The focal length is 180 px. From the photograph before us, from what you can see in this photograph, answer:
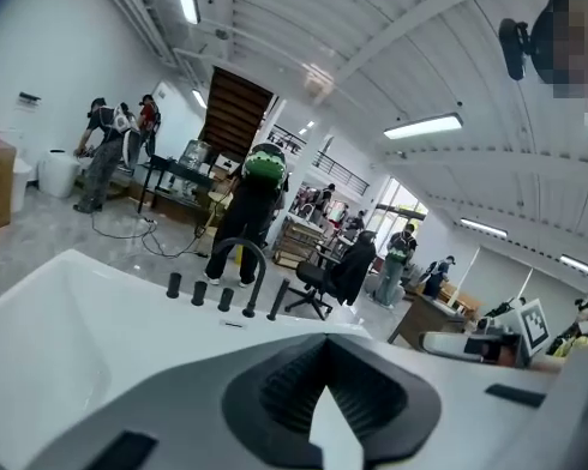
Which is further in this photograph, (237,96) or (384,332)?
(237,96)

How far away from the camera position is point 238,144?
4.015 meters

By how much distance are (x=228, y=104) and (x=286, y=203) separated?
2296 millimetres

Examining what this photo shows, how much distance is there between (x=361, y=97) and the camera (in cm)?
205.9

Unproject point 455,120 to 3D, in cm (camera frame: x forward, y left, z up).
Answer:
(113.8, -143.7, 111.8)

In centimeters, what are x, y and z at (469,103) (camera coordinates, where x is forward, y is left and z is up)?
(105.9, -163.3, 135.3)

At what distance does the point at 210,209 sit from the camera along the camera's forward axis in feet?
8.588

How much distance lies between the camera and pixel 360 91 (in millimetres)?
1961

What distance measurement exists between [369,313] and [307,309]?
1.123 metres

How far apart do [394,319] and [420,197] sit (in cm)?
300.2

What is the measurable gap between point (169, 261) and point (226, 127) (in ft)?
10.586

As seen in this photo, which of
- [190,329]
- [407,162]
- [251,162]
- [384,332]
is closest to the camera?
[190,329]

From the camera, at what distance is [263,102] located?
9.756 feet

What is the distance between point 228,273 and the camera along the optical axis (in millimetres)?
1951

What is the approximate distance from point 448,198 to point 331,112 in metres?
3.193

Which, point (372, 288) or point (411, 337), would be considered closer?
point (411, 337)

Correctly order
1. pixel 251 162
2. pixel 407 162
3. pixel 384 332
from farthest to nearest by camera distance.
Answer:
pixel 407 162
pixel 384 332
pixel 251 162

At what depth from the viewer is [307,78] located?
7.307 ft

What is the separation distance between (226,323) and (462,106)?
8.462 feet

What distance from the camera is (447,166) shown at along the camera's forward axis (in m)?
2.300

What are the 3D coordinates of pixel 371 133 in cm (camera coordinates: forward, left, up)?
(280.4, -130.2, 182.2)

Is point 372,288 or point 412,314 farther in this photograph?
point 372,288

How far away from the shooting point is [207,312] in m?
0.590
